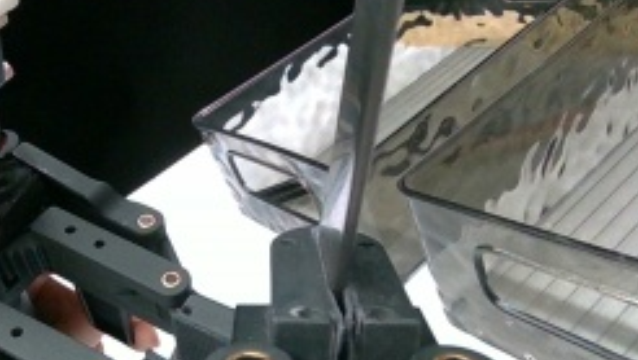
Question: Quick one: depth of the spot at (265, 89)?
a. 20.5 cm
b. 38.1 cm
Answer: b

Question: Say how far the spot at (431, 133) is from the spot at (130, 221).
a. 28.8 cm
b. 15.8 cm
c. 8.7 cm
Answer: b

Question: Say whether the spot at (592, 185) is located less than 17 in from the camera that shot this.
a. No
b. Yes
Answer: b

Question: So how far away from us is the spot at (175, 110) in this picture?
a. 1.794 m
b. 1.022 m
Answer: b

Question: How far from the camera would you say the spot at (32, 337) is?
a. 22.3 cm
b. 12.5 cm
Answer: b

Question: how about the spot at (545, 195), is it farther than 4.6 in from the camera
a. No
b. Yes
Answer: b

